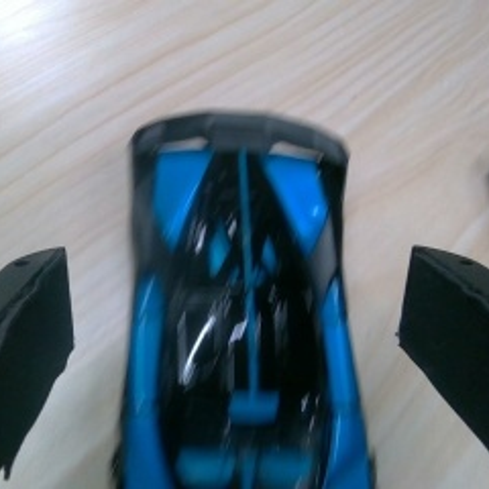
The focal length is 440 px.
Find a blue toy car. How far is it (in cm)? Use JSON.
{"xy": [243, 418], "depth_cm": 11.0}
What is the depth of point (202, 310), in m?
0.118
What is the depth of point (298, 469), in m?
0.110
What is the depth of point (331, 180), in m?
0.141
